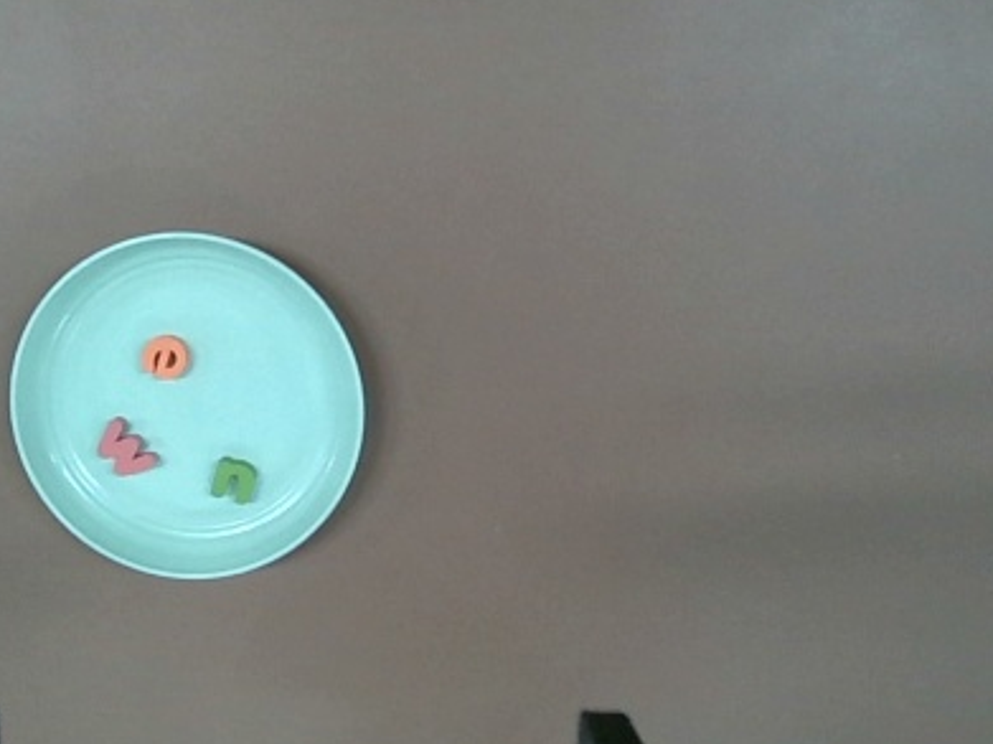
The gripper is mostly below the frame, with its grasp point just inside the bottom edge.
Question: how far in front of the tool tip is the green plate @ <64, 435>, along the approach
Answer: Still 16.0 inches.

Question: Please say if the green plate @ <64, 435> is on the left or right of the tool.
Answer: It's left for the green plate @ <64, 435>.

